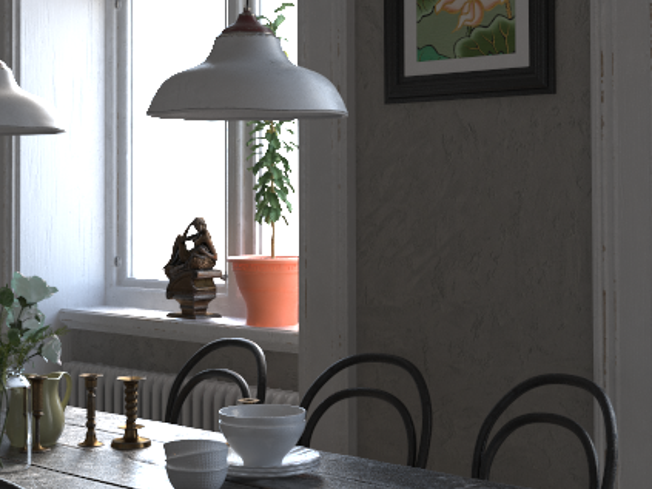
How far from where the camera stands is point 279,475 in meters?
2.73

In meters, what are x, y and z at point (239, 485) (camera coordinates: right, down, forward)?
(-0.17, 0.48, 2.76)

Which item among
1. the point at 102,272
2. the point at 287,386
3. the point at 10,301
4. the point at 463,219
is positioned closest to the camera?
the point at 10,301

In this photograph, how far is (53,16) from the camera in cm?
476

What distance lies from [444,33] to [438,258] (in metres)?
0.56

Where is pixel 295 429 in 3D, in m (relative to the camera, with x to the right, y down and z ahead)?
(-0.06, 0.37, 2.79)

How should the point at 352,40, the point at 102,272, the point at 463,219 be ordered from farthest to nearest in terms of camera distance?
the point at 102,272 → the point at 352,40 → the point at 463,219

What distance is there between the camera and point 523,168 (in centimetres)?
325

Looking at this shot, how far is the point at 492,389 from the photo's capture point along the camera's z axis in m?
3.33

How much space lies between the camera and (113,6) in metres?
4.91

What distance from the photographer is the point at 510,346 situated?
329 centimetres

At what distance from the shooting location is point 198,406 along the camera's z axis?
14.0 ft

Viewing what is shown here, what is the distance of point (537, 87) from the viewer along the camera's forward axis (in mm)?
3197

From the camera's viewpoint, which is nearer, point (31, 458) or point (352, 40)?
point (31, 458)

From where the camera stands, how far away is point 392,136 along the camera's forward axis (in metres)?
3.53

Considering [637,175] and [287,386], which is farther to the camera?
[287,386]

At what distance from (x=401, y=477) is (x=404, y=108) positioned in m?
1.06

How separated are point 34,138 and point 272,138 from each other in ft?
3.39

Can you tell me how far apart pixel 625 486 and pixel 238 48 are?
1.34m

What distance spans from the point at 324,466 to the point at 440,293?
0.67 metres

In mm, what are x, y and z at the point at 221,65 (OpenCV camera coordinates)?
(-188, -321, 2435)

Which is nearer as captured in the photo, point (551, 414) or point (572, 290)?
point (551, 414)

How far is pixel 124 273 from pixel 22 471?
2090 mm
